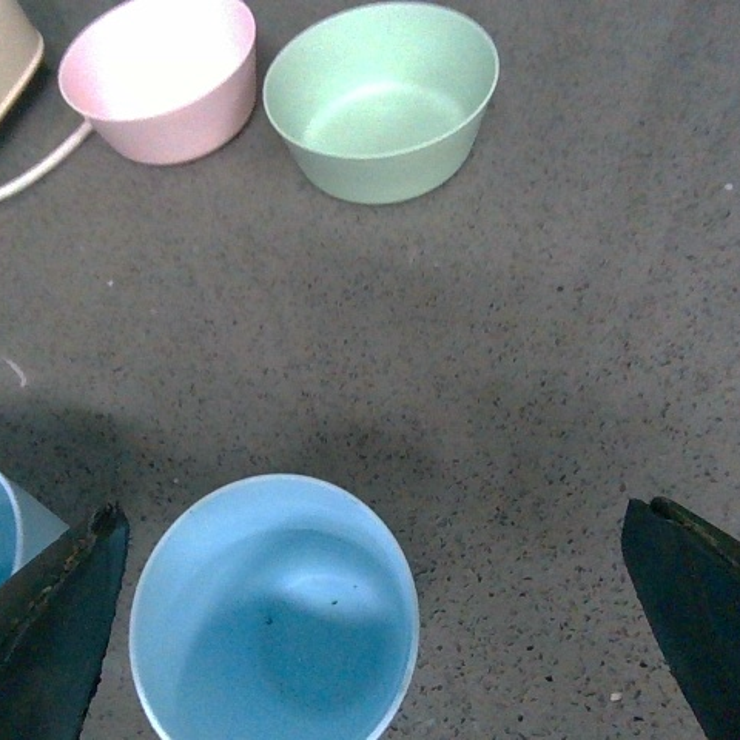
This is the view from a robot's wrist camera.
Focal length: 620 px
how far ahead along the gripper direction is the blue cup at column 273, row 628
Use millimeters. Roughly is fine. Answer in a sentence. The forward offset of the blue cup at column 273, row 628 from the gripper's fingertips along the approach axis is 75 millimeters.
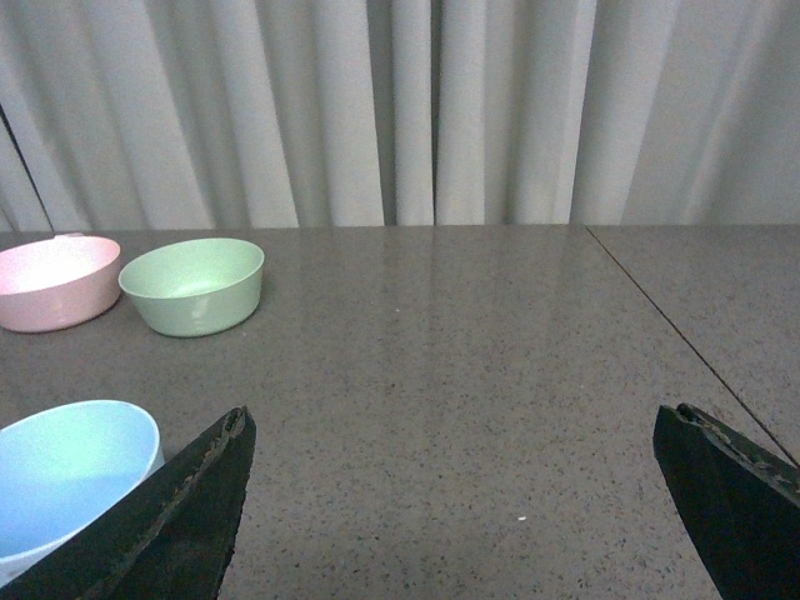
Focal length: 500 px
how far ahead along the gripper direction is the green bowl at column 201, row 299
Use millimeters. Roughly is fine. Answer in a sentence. The forward offset of the green bowl from the gripper's fingertips along the approach axis is 257 millimeters.
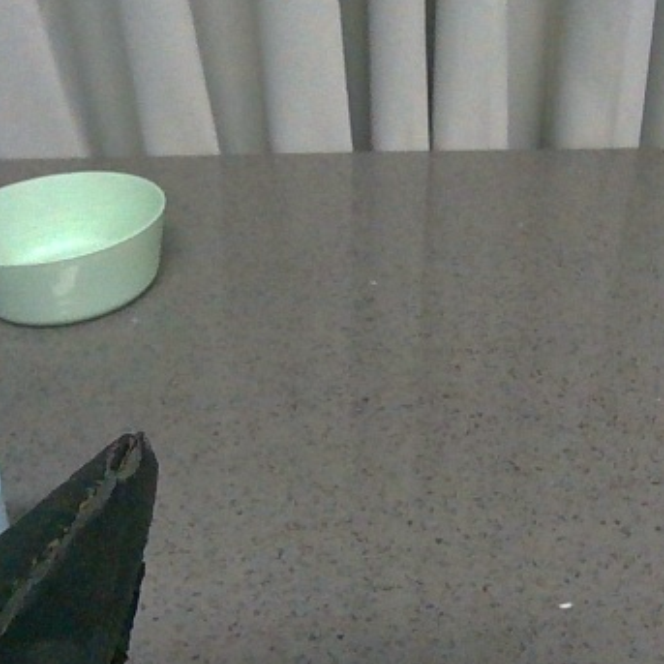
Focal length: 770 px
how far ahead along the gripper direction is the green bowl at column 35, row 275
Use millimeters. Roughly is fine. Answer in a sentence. The forward offset of the green bowl from the gripper's fingertips along the approach axis is 251 millimeters.
